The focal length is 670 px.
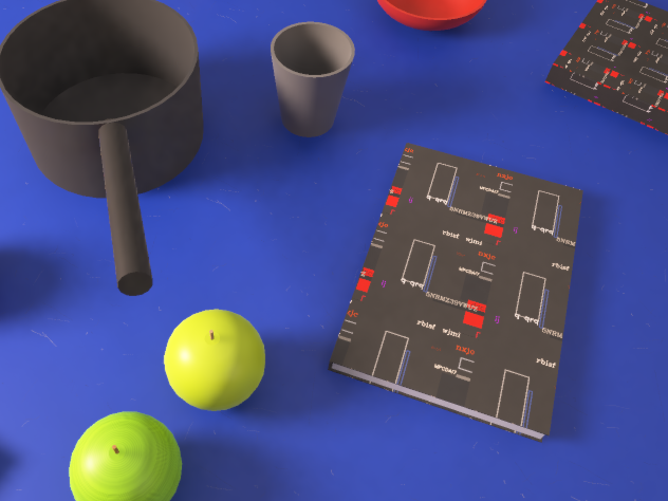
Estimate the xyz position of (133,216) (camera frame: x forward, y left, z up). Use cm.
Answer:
(44.1, 13.5, 2.3)

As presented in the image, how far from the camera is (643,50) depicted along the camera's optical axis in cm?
72.2

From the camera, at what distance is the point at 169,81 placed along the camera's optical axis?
67.1cm

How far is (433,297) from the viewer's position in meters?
0.540

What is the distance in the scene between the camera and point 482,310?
53.7 centimetres

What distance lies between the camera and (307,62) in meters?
0.643

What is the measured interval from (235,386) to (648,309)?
349 mm

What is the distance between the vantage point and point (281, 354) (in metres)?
0.518

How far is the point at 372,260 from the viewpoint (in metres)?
0.555

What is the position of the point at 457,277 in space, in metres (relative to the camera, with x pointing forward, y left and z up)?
(0.553, -0.100, -0.022)

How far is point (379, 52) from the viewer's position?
0.728m

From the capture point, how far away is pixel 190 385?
44.3 centimetres

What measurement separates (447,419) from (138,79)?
0.445 metres

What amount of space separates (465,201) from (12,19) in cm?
52.9

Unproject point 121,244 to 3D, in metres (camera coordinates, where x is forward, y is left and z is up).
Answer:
(0.420, 0.137, 0.004)
